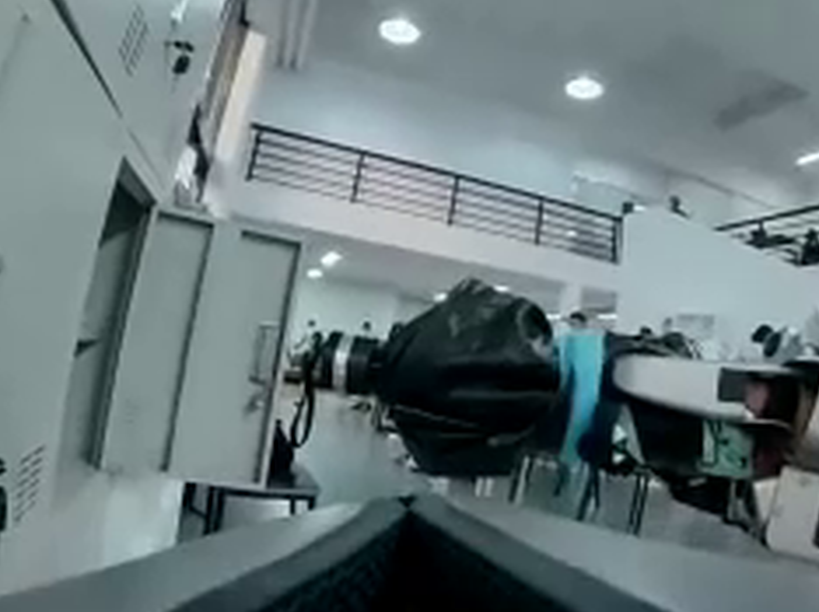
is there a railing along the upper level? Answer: yes, there is
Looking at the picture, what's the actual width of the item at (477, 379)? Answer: 12.1 centimetres.
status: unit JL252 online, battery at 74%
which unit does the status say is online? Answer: unit JL252
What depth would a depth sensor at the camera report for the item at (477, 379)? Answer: 32.5 centimetres.
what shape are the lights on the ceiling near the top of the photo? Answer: round
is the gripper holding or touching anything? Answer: it doesn't look like the gripper is holding anything.
